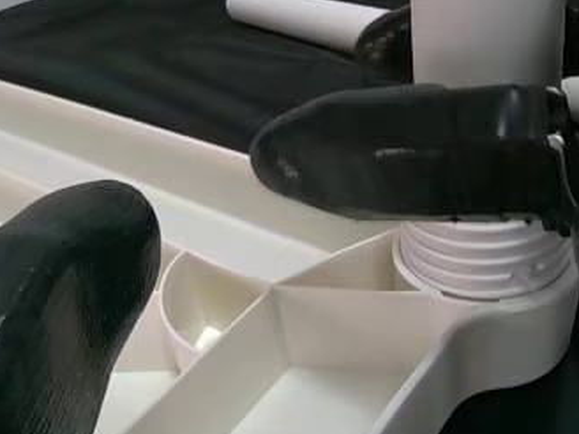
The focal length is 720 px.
Between the point at <267, 392> and the point at <327, 350>, what's the distance? In millimetres, please. No need to be exact. Leave out the unit.
20
Guess how far the point at <567, 127> is from the lens. In millimetres, please. No need to be exact. Leave out the unit.
128
Checking: how far is the point at <267, 392> from my camera right now? In millimetres, please. No need to be exact. Leave out the unit.
201
Estimate how far from the lens the point at <530, 13> is. In millimetres, please. No need to be exact. Leave out the unit.
146
Camera distance of the point at <519, 254>? In millimetres, please. No need to be exact. Leave out the unit.
170
What's the depth of the point at <327, 350> in this frame? In millimetres, please. No need to be exact. Leave out the unit.
201
